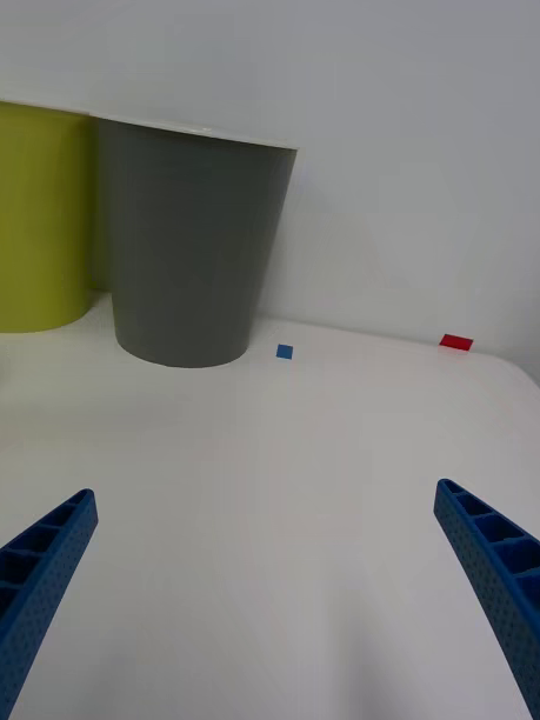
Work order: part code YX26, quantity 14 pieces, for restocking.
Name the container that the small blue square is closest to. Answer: The gray bin
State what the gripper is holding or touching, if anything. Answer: The gripper is not holding or touching anything.
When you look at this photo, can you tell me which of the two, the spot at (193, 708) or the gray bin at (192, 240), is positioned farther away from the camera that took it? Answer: The gray bin at (192, 240).
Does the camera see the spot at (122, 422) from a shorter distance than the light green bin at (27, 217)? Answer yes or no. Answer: Yes.
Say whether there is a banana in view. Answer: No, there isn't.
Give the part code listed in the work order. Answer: YX26
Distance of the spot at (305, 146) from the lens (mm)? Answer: ~554 millimetres.
